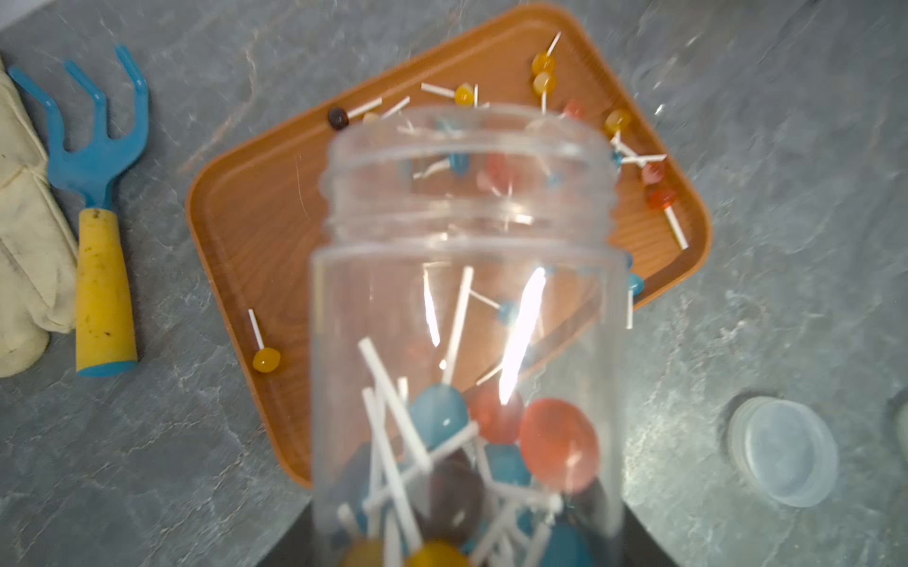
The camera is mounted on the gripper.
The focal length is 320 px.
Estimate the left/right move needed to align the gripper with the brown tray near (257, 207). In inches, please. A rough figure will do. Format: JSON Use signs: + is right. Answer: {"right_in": -6}
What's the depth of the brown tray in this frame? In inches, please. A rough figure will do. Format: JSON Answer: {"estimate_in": 9}
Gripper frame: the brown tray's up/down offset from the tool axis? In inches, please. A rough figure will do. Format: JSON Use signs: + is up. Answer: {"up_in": 1}
